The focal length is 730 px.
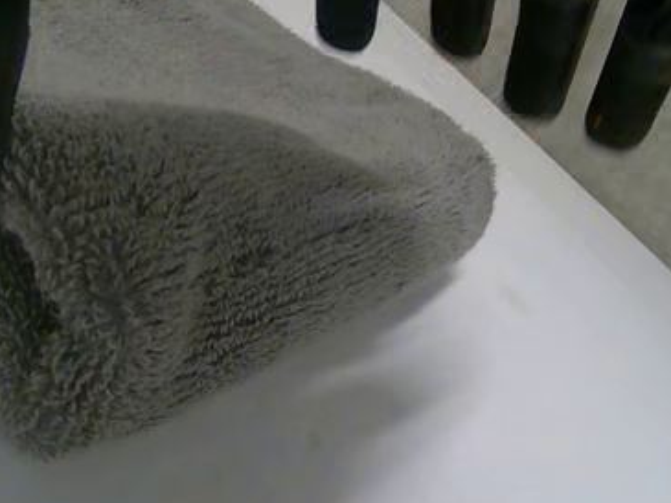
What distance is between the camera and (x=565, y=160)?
653mm

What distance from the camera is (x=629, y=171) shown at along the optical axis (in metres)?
0.625

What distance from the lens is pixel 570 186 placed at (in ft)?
1.999

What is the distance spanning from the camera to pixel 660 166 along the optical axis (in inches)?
24.10

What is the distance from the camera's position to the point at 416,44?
0.682m

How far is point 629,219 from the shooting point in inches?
24.72
